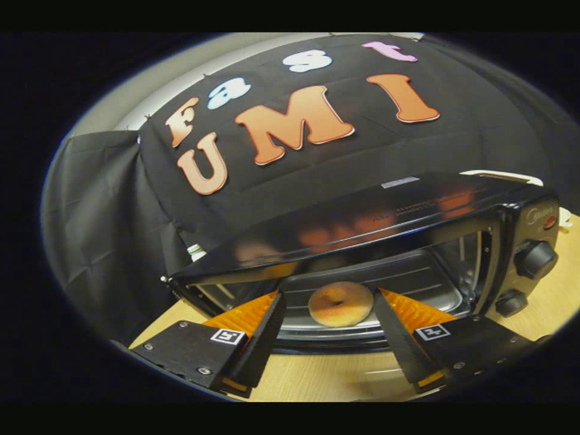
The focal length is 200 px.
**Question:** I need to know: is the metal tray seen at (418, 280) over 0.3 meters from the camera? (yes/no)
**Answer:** no

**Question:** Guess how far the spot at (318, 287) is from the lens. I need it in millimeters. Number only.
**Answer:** 272

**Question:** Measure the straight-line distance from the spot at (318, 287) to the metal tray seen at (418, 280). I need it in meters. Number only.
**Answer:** 0.144

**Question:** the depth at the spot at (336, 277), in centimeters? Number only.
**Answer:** 28.1

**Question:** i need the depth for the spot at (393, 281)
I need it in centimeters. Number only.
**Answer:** 20.7

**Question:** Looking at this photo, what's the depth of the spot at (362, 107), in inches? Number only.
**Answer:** 22.4

